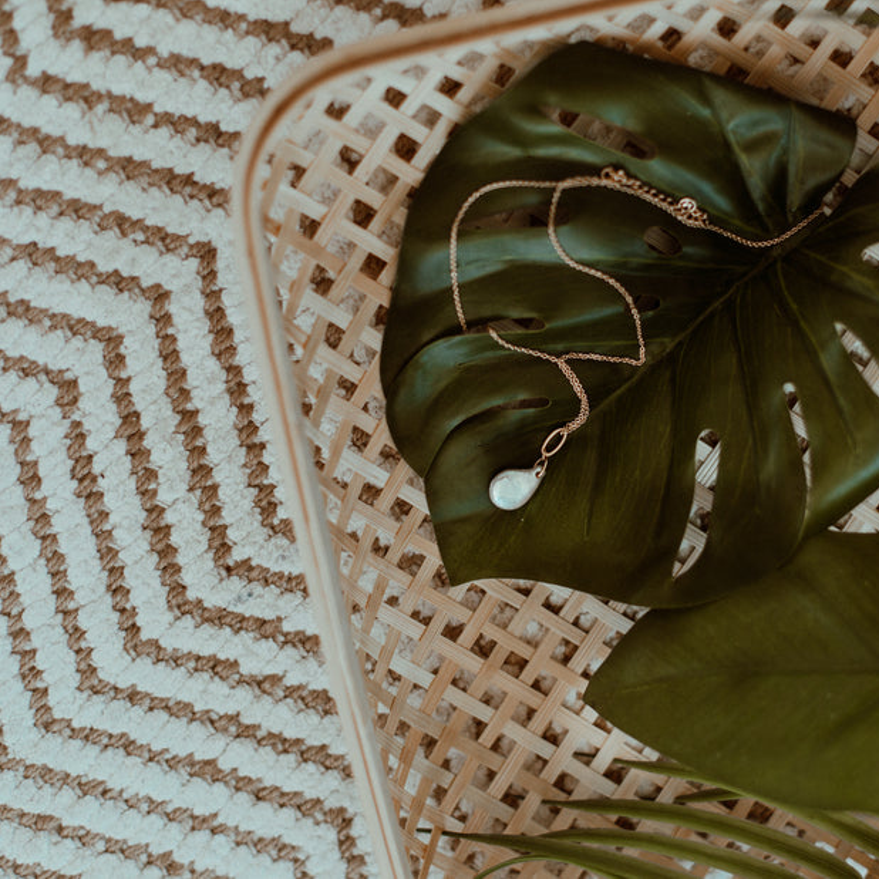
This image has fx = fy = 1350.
**Question:** How much distance separates the camera from the monstera leaf seen at <689, 330> in cm?
**Answer:** 43.5 cm.

**Question:** Along the viewing direction, how far away is the gold chain necklace in cm?
**Answer:** 42.3 cm.

